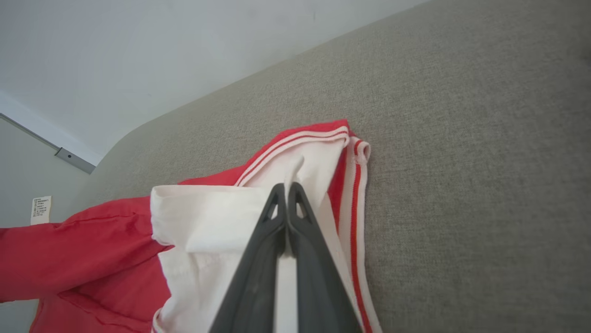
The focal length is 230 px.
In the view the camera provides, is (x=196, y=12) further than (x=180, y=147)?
Yes

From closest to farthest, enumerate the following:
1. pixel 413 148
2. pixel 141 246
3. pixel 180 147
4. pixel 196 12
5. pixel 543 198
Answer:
pixel 543 198 → pixel 413 148 → pixel 141 246 → pixel 180 147 → pixel 196 12

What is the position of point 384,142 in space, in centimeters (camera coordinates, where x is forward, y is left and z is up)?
(15.1, -6.0, 2.8)

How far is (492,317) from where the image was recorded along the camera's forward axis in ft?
0.292

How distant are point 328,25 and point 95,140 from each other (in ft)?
3.313

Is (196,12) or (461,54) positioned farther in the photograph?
(196,12)

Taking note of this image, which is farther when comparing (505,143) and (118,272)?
(118,272)

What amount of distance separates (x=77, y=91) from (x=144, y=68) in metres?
0.322

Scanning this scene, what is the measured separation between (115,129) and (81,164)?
0.955 feet

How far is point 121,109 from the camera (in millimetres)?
728

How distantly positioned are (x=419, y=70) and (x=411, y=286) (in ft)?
0.496

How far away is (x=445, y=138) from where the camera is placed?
131mm

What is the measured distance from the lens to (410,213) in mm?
122

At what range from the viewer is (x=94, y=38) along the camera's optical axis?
20.49 inches

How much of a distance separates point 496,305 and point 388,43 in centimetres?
21.4

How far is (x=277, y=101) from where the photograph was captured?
0.786 ft

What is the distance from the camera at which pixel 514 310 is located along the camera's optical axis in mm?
87

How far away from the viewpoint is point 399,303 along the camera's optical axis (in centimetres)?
10.7

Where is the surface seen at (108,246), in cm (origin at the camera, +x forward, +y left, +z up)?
(21.6, 18.3, -6.0)

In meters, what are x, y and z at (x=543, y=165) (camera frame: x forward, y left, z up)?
(0.102, -0.118, 0.009)

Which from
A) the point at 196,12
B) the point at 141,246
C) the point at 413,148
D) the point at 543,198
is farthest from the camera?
the point at 196,12

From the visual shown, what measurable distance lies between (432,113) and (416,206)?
6.6cm

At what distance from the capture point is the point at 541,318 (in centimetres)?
8.1
